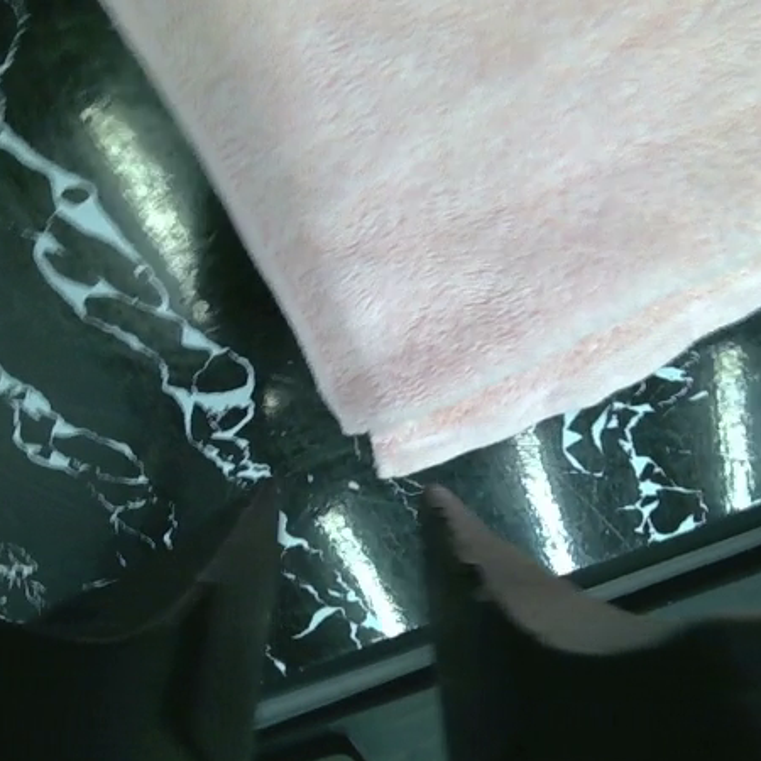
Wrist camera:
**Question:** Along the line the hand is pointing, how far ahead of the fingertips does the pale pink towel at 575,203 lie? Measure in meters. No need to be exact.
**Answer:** 0.06

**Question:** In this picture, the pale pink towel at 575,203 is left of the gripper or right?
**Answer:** right

